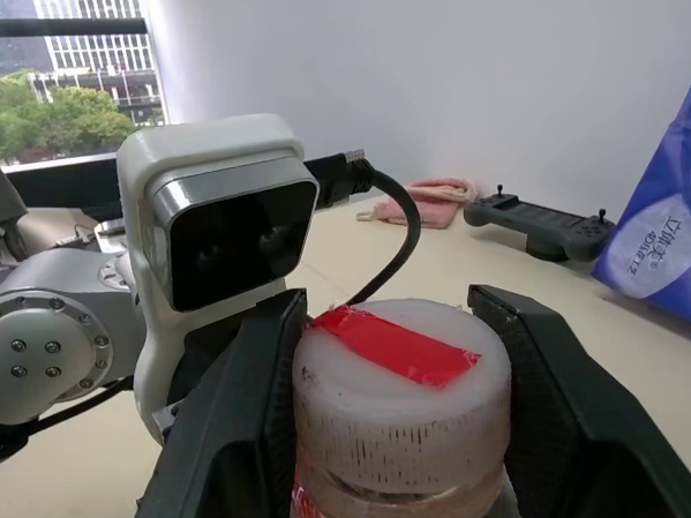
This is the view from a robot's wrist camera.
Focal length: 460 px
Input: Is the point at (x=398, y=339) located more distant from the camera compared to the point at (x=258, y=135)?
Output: no
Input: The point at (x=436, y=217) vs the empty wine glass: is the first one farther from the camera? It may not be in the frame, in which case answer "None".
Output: None
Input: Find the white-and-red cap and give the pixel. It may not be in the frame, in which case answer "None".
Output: (x=402, y=375)
